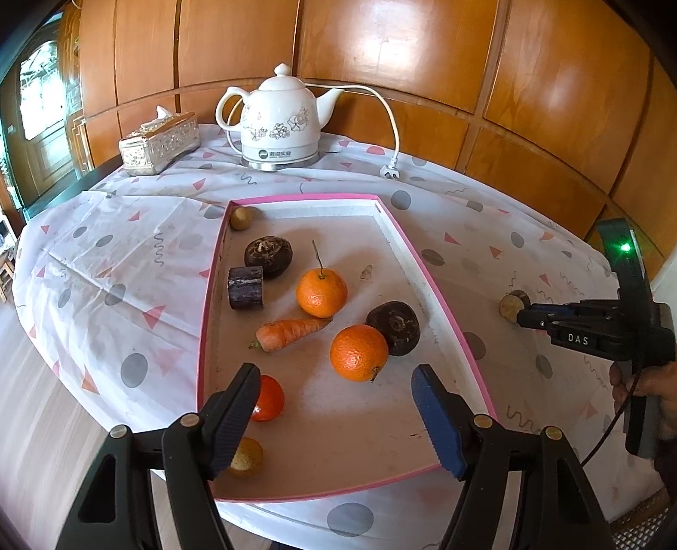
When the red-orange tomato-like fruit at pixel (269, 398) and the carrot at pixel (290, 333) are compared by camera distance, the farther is the carrot.
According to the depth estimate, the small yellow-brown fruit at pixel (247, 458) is 0.115m from the camera.
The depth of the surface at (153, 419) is 0.139m.
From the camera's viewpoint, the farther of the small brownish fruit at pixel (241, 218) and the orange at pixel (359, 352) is the small brownish fruit.
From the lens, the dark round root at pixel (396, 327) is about 0.193m away.
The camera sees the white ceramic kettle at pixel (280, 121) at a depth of 0.378m.
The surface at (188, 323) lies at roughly 0.200m from the camera.
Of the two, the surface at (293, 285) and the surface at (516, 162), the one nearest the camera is the surface at (293, 285).
